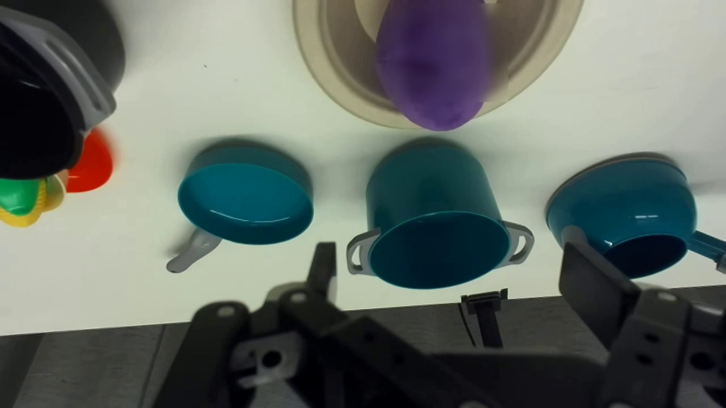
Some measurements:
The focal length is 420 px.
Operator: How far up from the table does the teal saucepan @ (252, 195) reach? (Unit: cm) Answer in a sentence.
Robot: It's 2.8 cm tall.
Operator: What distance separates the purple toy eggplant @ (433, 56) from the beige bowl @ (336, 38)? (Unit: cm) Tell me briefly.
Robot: approx 6.9 cm
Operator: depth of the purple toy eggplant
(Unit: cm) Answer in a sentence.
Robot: I'd estimate 21.6 cm.
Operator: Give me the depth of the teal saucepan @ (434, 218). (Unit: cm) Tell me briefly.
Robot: Depth: 40.9 cm.
